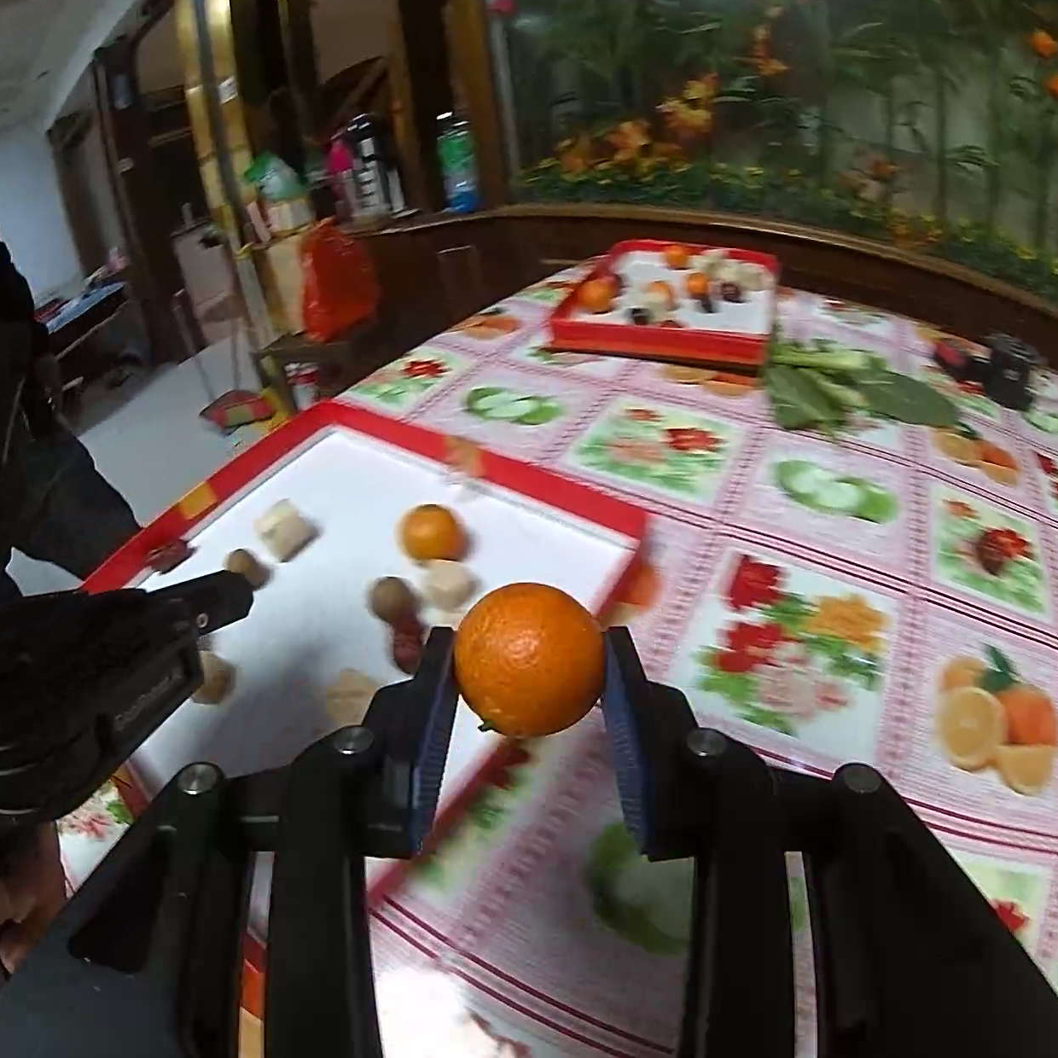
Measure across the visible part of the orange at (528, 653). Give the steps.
Actual size ~ 3.3 cm
Edge pixels: (528, 583), (528, 738)
Size in pixels = 738 - 583 = 155 px
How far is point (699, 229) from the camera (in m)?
1.085
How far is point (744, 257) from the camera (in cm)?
57.0
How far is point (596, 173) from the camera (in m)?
1.171
